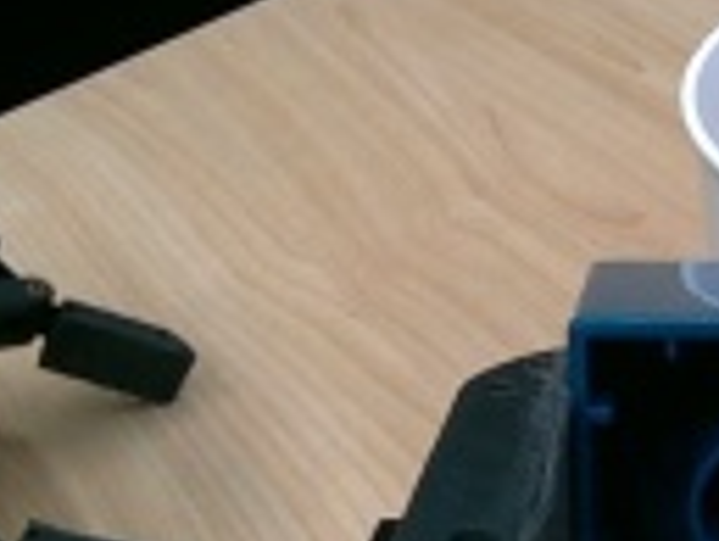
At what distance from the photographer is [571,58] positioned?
49.2cm

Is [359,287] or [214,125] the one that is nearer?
[359,287]

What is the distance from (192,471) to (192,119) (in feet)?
0.635

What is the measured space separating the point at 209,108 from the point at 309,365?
0.168 m

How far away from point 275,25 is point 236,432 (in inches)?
9.60

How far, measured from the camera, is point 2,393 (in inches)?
16.71

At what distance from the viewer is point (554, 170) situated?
43.9 cm

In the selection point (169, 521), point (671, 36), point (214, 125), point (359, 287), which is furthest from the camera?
point (214, 125)

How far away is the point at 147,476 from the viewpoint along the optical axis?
37.8 cm

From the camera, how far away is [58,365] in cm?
38.7

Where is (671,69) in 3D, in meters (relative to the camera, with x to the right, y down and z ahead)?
(0.120, -0.079, 0.467)

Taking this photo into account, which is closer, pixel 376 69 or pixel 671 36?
pixel 671 36

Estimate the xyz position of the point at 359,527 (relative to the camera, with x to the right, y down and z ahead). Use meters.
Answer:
(0.000, 0.071, 0.339)

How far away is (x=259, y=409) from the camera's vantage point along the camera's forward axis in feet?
1.267

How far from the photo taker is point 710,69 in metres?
0.200

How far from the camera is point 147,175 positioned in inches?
19.84

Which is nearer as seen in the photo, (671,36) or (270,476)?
(270,476)

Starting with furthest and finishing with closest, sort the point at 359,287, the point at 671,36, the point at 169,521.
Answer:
1. the point at 671,36
2. the point at 359,287
3. the point at 169,521

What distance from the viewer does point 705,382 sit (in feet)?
0.332

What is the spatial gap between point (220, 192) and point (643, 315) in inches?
15.59

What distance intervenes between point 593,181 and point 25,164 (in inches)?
9.14

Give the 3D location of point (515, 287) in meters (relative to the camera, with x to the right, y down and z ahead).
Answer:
(0.051, 0.005, 0.396)

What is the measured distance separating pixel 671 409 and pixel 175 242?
37.4 cm
